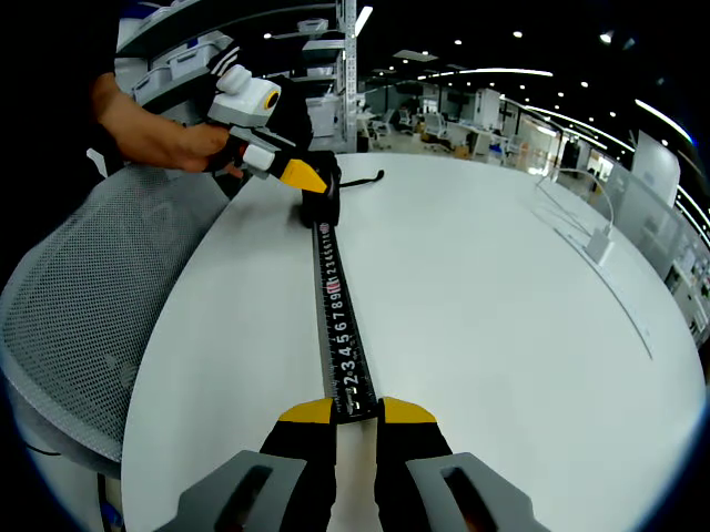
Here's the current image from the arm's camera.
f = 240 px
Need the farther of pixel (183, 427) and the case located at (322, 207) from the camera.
the case located at (322, 207)
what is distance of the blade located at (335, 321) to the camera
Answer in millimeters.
approximately 156 millimeters
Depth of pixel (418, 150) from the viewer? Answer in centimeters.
approximately 350.2 centimeters
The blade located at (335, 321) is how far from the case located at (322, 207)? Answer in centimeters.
approximately 15.0 centimeters
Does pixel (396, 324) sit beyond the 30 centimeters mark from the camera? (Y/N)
N
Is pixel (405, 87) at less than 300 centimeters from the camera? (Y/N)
N
